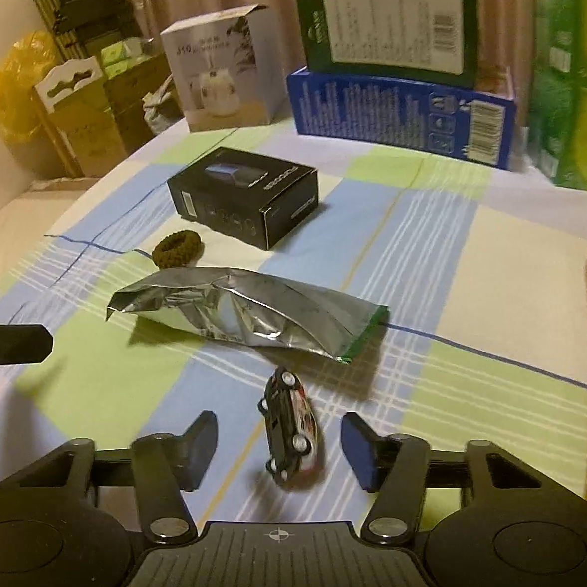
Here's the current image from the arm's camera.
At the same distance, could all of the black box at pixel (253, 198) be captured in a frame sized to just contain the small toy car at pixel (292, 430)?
no
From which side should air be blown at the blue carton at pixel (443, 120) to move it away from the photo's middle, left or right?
left
